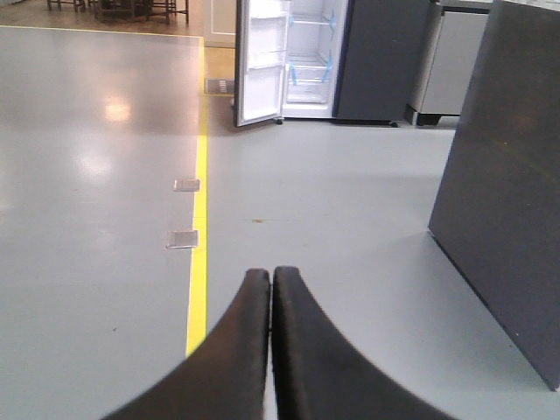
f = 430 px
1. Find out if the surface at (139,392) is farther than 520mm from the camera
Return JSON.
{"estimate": true}
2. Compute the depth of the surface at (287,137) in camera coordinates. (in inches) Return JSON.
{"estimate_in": 105.1}
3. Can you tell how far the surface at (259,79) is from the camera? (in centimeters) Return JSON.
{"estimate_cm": 257.9}
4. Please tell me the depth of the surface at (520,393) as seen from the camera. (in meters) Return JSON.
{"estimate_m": 1.153}
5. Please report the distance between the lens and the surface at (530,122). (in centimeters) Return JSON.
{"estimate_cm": 125.6}
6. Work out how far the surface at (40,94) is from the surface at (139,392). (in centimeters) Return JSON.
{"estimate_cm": 265.5}
